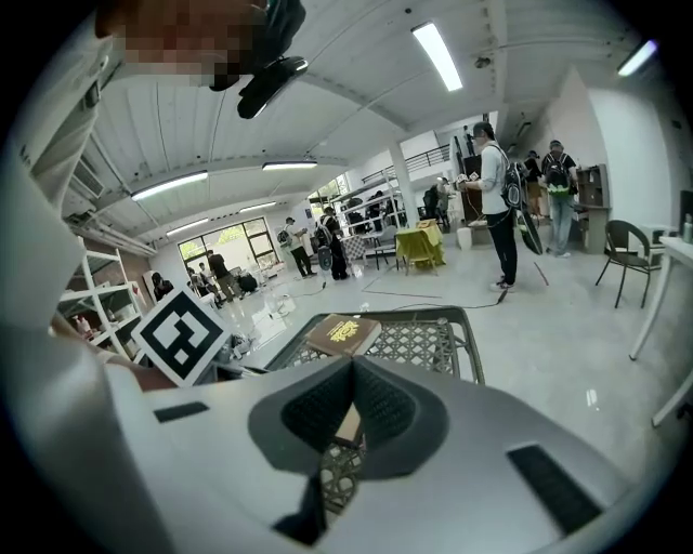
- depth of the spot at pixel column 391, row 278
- around 8.6 feet
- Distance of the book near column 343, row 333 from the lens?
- around 1.6 feet
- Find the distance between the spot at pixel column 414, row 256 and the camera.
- around 7.8 feet
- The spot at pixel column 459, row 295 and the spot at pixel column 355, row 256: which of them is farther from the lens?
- the spot at pixel column 355, row 256
